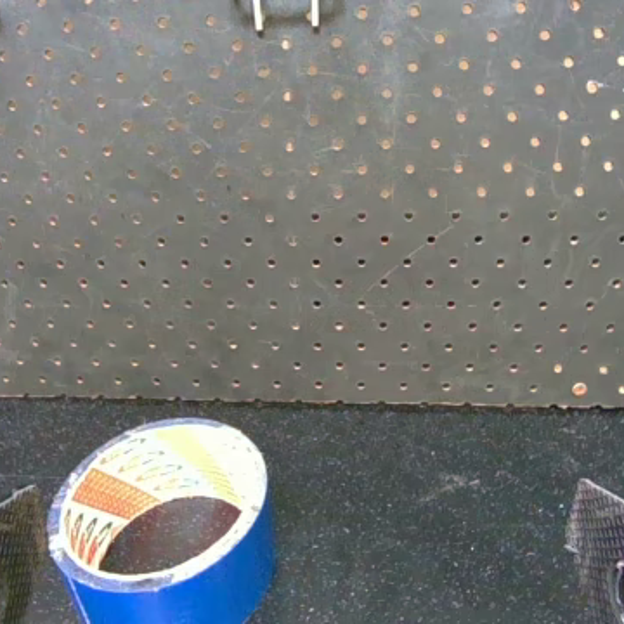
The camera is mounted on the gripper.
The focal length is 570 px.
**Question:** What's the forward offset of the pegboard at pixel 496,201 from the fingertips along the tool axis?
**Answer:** 0.226 metres

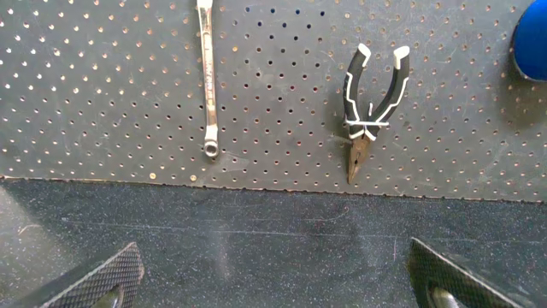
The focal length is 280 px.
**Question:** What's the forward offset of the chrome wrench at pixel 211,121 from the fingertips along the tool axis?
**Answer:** 0.233 metres

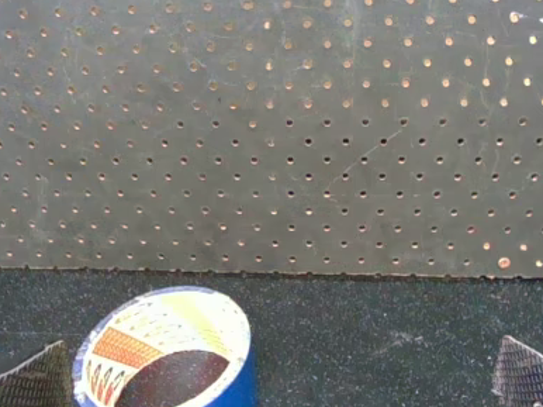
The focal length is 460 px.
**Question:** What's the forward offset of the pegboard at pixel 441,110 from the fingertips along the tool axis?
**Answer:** 0.226 metres

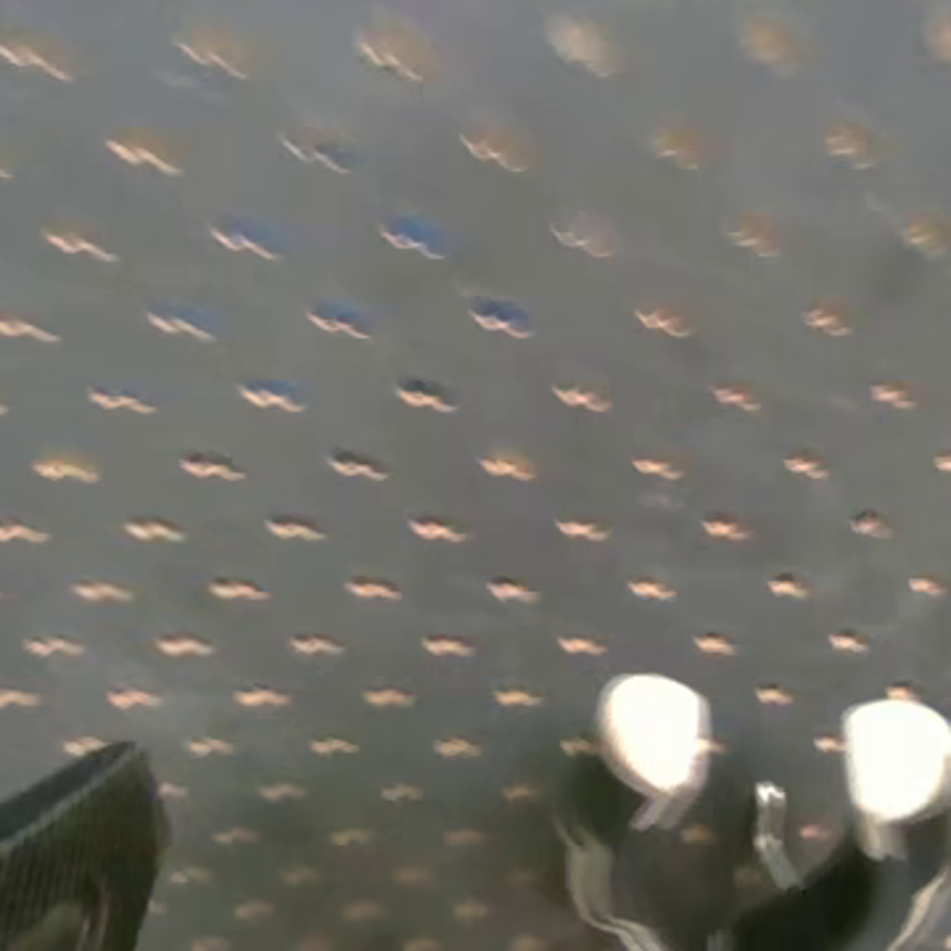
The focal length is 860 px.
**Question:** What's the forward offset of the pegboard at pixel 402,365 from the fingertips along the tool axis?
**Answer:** 0.061 metres

